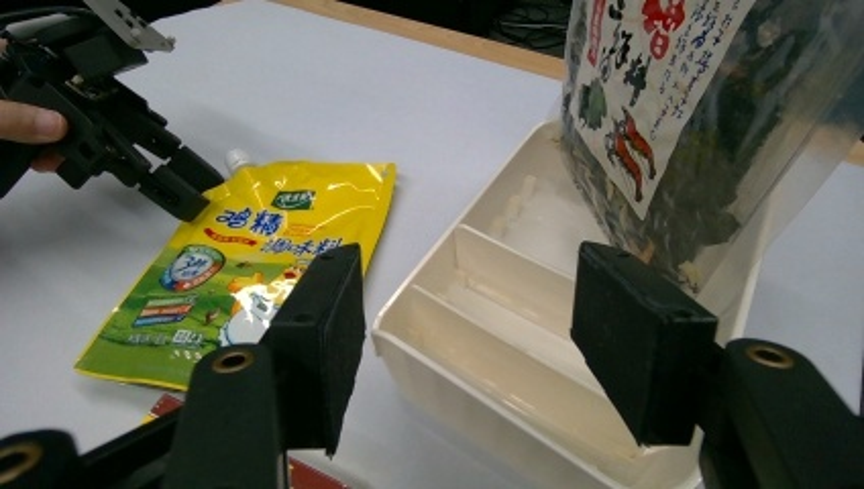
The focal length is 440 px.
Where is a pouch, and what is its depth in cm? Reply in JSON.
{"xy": [253, 267], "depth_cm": 29.4}
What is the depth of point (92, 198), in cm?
36.9
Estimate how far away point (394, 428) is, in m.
0.243
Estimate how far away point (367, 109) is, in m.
0.431
